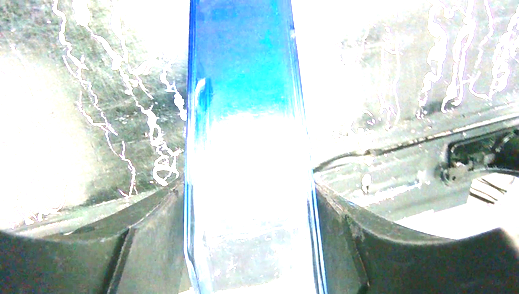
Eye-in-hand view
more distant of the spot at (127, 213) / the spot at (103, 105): The spot at (103, 105).
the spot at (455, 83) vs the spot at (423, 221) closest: The spot at (455, 83).
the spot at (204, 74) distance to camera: 0.14 meters.
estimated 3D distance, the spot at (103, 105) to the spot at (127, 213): 0.21 meters.
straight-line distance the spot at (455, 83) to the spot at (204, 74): 0.36 meters.
